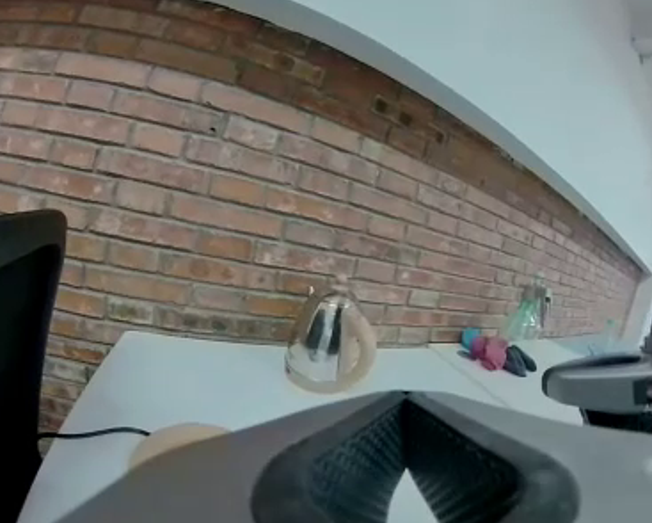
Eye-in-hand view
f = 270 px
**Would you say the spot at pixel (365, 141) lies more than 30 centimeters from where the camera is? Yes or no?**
Yes.

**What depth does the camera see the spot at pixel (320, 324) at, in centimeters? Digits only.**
51.3

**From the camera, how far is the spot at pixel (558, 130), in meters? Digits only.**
0.633

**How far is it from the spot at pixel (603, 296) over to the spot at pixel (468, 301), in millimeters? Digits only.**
1570

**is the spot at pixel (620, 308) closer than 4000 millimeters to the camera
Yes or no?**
Yes.

